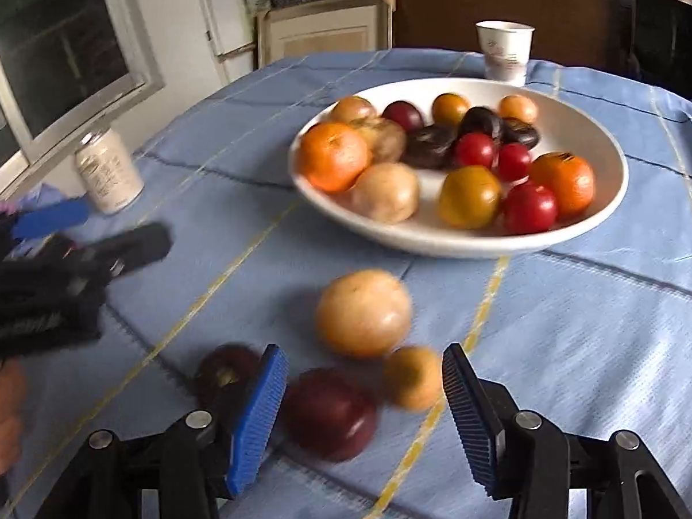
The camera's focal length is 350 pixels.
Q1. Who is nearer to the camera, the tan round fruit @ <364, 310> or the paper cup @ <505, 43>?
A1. tan round fruit

